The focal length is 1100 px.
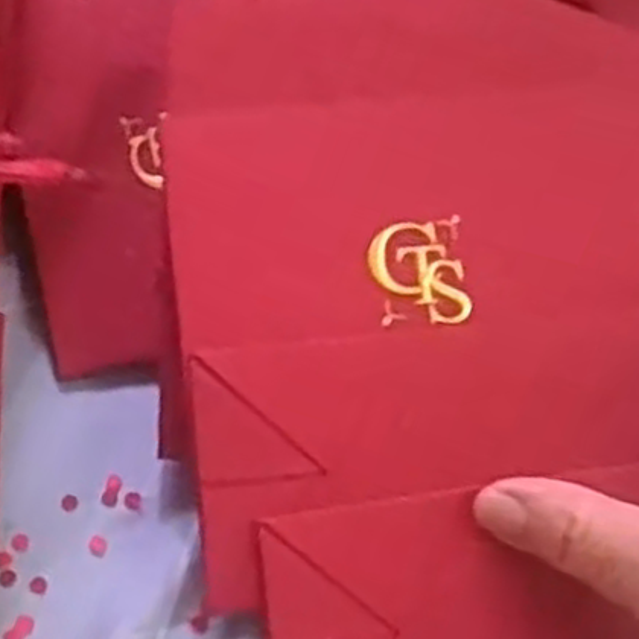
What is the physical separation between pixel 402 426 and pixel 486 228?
64 mm

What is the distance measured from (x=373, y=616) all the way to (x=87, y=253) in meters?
0.146

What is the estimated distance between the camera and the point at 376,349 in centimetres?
30.7

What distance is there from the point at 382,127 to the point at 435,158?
0.018m

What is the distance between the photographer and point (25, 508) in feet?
1.024

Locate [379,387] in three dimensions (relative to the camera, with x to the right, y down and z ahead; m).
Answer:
(0.016, 0.019, 0.304)

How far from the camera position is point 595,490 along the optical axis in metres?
0.293

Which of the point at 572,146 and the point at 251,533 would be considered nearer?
the point at 251,533

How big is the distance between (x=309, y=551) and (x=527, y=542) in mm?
56

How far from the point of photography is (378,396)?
303 mm

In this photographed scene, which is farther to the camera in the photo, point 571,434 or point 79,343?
point 79,343

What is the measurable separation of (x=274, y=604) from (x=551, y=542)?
0.239ft

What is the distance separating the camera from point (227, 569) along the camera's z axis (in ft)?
0.930

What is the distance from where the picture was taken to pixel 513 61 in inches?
13.85

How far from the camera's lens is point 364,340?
30.8 cm

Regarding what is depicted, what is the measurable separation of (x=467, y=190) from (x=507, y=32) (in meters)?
0.062

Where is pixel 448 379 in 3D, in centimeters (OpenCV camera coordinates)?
(3.5, 1.7, 30.8)

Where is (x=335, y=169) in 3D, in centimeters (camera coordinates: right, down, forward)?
(0.4, -4.2, 32.1)

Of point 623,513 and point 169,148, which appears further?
point 169,148

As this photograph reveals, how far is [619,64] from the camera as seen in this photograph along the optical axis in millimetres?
359

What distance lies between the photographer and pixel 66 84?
360 mm
